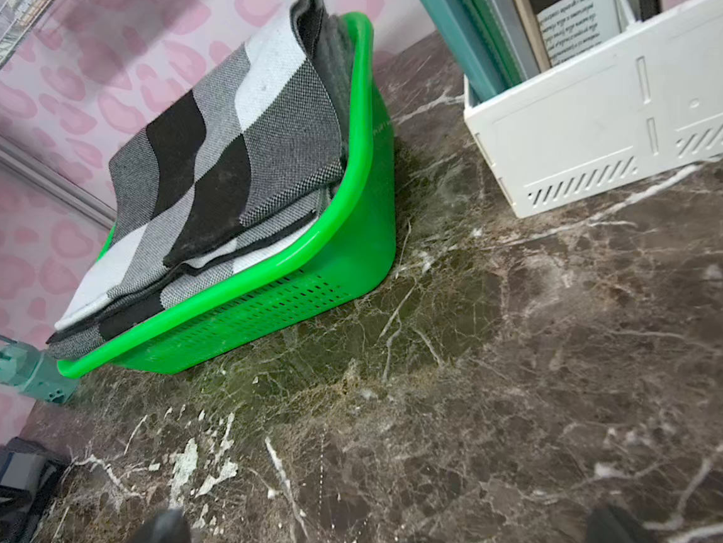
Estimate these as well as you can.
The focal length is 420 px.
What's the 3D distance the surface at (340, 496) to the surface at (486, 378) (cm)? 11.8
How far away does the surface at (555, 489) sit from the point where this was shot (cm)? 19.6
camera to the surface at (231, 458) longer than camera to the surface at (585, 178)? yes
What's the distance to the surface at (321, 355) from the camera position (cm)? 34.2
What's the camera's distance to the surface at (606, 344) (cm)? 21.4
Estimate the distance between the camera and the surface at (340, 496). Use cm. 26.8
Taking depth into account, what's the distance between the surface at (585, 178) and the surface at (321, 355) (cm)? 22.3
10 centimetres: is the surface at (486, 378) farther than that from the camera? yes
